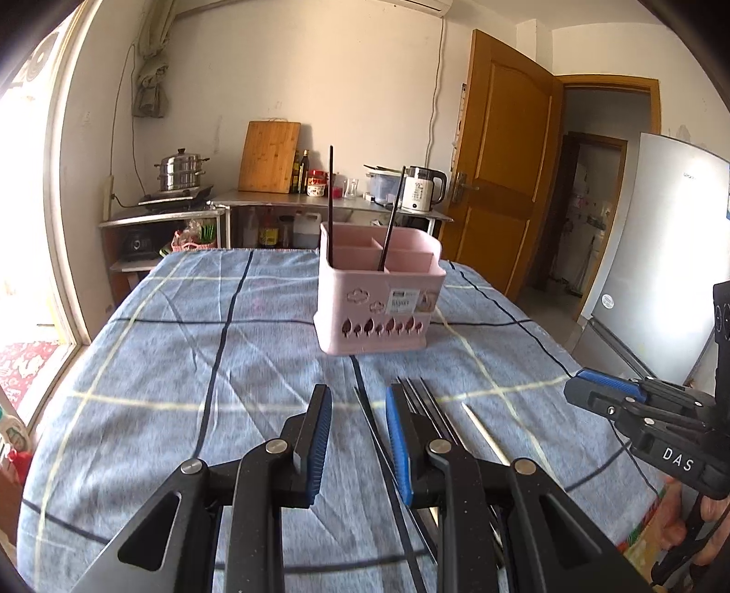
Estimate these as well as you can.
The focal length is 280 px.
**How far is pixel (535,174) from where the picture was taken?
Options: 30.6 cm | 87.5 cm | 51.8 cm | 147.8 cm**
147.8 cm

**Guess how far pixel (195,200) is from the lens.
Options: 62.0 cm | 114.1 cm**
114.1 cm

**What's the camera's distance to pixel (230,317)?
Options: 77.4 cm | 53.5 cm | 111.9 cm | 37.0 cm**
37.0 cm

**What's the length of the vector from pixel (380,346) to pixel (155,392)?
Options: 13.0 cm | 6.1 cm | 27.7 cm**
27.7 cm

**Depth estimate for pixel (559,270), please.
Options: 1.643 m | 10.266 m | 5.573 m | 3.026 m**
3.026 m

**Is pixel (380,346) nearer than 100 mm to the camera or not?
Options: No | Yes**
No

